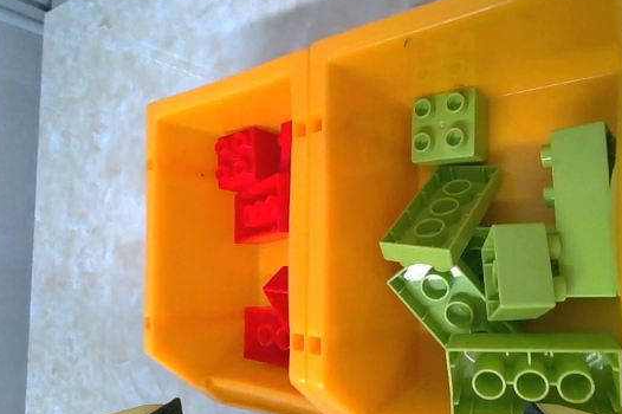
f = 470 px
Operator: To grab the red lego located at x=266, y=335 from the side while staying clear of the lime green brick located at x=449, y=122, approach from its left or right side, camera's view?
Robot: left
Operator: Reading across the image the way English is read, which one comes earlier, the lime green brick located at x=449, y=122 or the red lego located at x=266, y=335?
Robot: the red lego
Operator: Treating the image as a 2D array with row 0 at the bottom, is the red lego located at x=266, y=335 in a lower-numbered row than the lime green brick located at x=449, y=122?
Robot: yes
